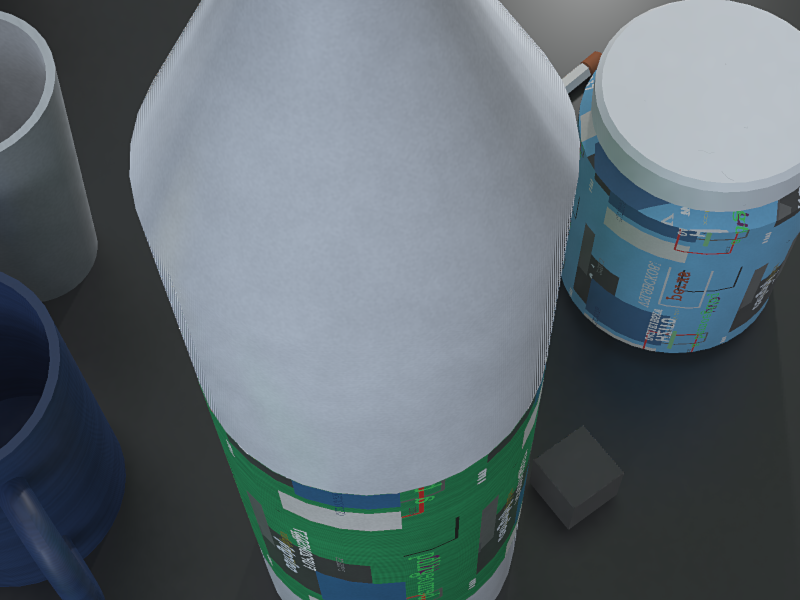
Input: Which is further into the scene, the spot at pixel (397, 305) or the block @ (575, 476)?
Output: The block @ (575, 476)
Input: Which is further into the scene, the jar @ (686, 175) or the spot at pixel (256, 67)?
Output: The jar @ (686, 175)
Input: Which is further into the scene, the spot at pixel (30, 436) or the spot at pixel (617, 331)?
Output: The spot at pixel (617, 331)
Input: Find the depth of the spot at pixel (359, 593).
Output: Roughly 37.5 centimetres
